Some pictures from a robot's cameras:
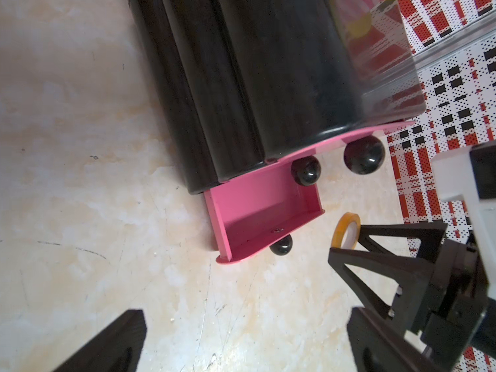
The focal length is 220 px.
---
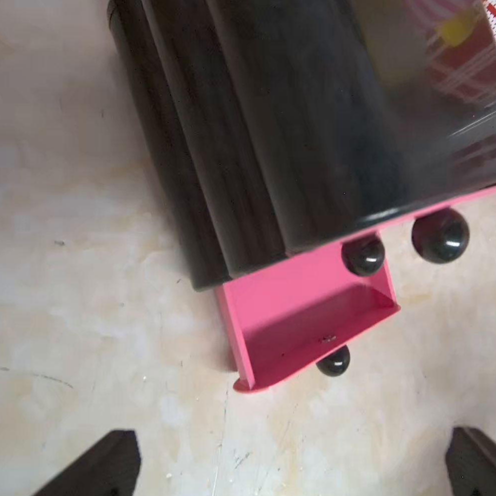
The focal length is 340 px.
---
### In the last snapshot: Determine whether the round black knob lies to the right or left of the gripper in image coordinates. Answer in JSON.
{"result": "right"}

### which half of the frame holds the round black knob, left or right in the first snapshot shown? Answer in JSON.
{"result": "right"}

